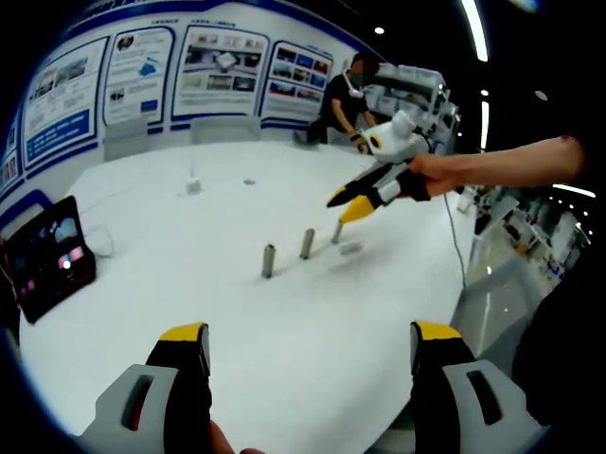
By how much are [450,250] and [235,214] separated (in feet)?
1.91

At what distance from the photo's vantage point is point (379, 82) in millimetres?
2210

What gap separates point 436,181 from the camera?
0.27 meters

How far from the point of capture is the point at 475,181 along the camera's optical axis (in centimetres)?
22.1

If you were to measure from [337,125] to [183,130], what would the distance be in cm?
150.0

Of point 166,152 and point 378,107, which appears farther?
point 378,107

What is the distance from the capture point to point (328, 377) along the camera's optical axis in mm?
180

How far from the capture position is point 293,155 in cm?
92.0

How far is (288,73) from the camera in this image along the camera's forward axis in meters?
1.84

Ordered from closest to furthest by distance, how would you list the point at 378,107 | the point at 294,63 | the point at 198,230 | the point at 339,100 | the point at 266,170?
the point at 198,230 → the point at 266,170 → the point at 339,100 → the point at 294,63 → the point at 378,107

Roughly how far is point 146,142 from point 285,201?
65.11 inches

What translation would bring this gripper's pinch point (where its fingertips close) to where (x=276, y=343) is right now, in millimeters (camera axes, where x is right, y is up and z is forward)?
(-38, -71, 91)

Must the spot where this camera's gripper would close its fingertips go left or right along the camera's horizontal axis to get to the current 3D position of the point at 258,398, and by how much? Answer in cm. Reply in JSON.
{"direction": "left", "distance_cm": 5.2}

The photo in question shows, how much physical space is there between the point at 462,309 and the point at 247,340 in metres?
0.41

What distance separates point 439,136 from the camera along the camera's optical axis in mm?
2464

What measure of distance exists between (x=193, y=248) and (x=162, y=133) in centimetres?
192.6

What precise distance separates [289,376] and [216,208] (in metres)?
0.36

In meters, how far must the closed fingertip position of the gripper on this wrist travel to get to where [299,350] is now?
0.12

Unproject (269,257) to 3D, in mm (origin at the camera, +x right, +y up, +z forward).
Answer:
(-50, -34, 265)

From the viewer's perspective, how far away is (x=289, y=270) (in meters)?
0.31

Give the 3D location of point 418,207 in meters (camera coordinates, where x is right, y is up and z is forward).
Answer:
(0.442, 0.097, 0.706)

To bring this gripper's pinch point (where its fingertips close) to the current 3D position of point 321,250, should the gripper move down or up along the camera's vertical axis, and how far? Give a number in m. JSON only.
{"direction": "up", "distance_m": 0.025}

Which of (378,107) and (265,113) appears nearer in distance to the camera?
(265,113)

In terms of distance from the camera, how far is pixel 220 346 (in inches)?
7.27

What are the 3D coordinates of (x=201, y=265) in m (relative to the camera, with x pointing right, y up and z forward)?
(-0.161, -0.051, 0.275)

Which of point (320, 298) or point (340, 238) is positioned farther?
point (340, 238)

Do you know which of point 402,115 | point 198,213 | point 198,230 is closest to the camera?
point 402,115
